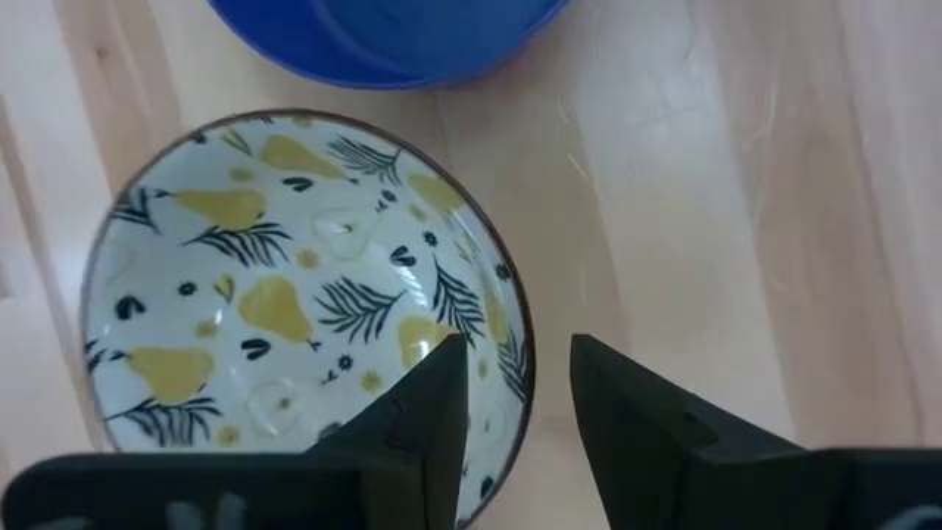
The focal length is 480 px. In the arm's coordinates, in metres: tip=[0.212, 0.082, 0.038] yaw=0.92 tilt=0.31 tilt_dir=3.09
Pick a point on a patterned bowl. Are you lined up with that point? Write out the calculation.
Patterned bowl: pixel (299, 255)
Spot straight below the gripper: (533, 309)
Gap right in the picture: about -0.065 m
Gap up in the picture: about 0.019 m
Picture right, in the arm's axes = (cos(yaw), sin(yaw)) = (cos(0.92), sin(0.92)) = (0.606, 0.796)
Picture up, in the arm's axes = (-sin(yaw), cos(yaw)) = (-0.796, 0.606)
Move = gap right * picture right + gap up * picture up = -0.065 * (0.606, 0.796) + 0.019 * (-0.796, 0.606) = (-0.055, -0.040) m
Goal = tip + move = (0.212, 0.082) + (-0.055, -0.040) = (0.157, 0.042) m
Distance to move = sqrt((-0.055)^2 + (-0.040)^2) = 0.068 m
Lined up (within 0.02 m)? 0.068 >= 0.02, so no
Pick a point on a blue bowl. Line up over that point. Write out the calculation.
Blue bowl: pixel (328, 46)
Spot straight below the gripper: (533, 309)
Gap right in the picture: about -0.066 m
Gap up in the picture: about 0.084 m
Picture right, in the arm's axes = (cos(yaw), sin(yaw)) = (cos(0.92), sin(0.92)) = (0.606, 0.796)
Picture up, in the arm's axes = (-sin(yaw), cos(yaw)) = (-0.796, 0.606)
Move = gap right * picture right + gap up * picture up = -0.066 * (0.606, 0.796) + 0.084 * (-0.796, 0.606) = (-0.107, -0.002) m
Goal = tip + move = (0.212, 0.082) + (-0.107, -0.002) = (0.105, 0.080) m
Distance to move = sqrt((-0.107)^2 + (-0.002)^2) = 0.107 m
Lined up to begin with (within 0.02 m)? 0.107 >= 0.02, so no
